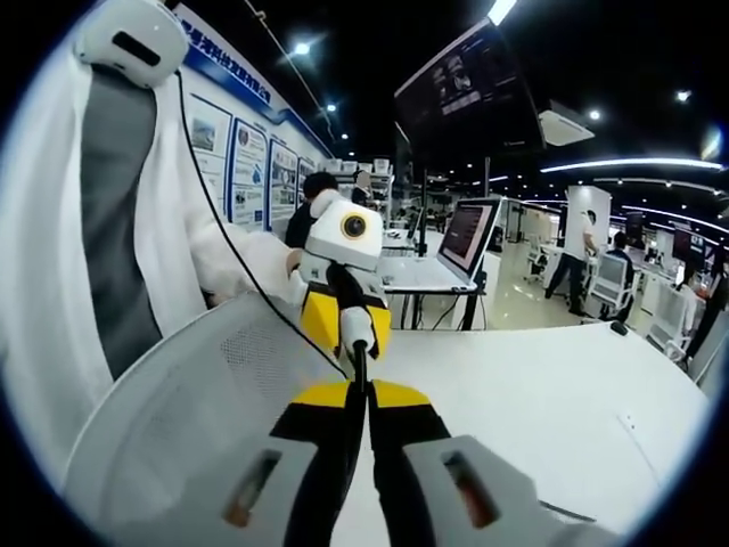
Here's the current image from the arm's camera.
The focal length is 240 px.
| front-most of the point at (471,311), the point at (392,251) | The point at (471,311). |
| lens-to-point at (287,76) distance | 81 inches. |
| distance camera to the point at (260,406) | 8 inches. |
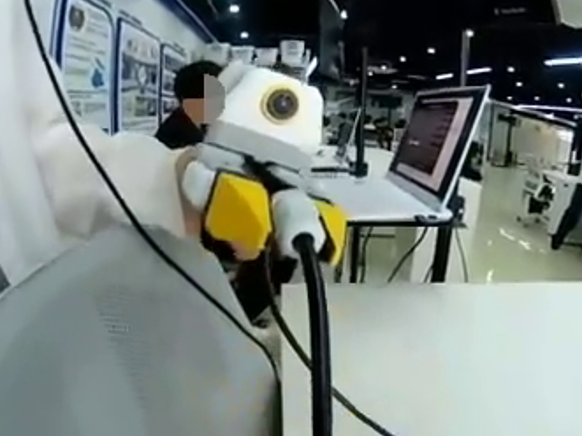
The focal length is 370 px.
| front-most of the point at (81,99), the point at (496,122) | The point at (81,99). |
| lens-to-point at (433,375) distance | 16 inches. |
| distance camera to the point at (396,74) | 195 inches. |
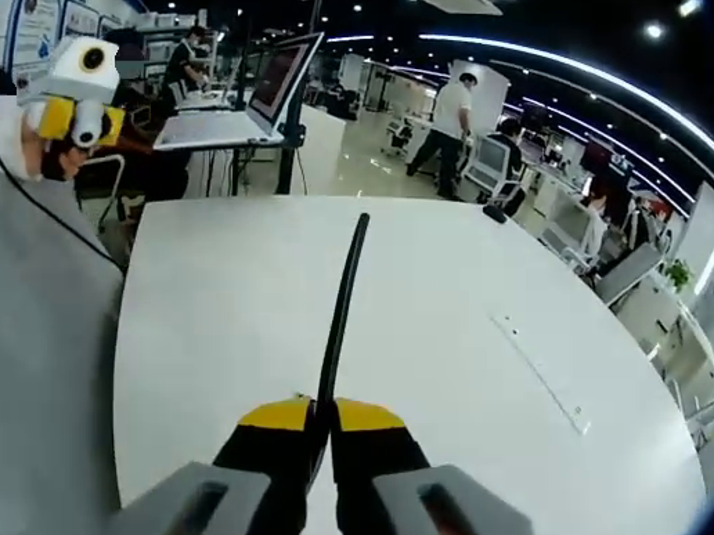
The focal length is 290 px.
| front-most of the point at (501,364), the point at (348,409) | The point at (348,409). |
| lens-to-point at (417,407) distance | 12 inches. |
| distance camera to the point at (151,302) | 12 inches. |
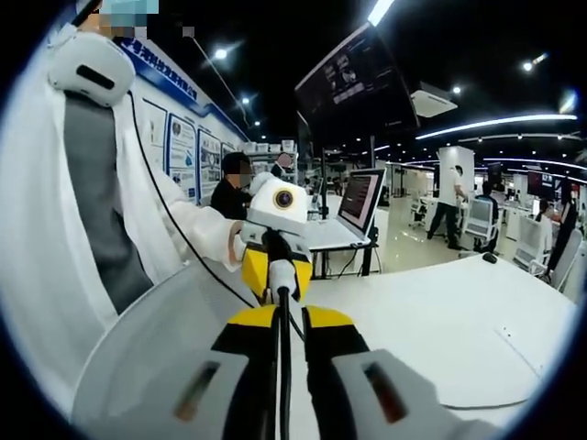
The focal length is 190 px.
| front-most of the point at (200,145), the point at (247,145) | The point at (200,145). |
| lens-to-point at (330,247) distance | 23 inches. |
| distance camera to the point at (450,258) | 85 inches. |
